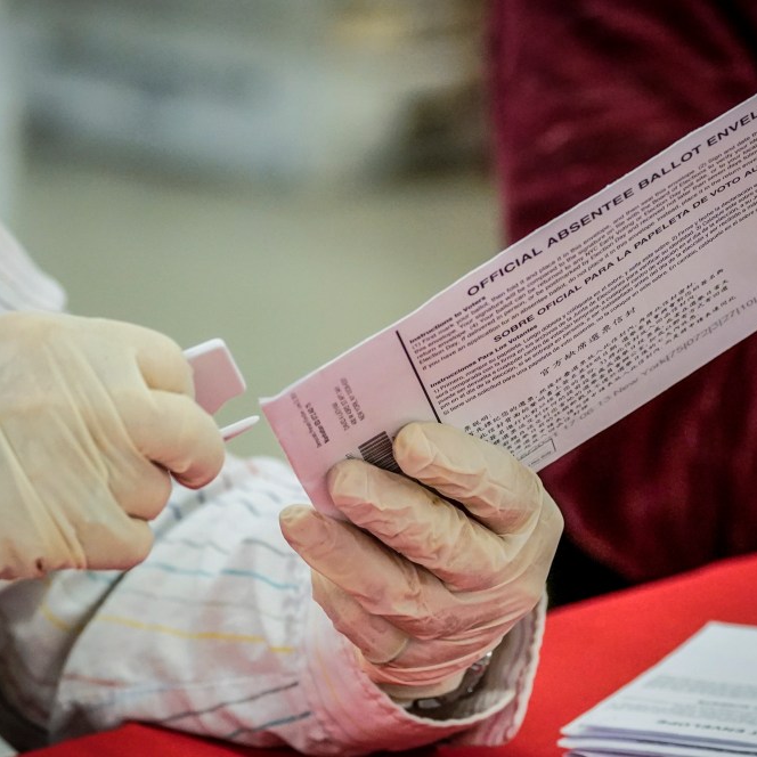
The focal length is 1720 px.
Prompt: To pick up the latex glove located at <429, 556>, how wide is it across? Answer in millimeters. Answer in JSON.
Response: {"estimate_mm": 87}

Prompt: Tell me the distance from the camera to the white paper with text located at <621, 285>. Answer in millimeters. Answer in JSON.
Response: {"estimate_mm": 599}

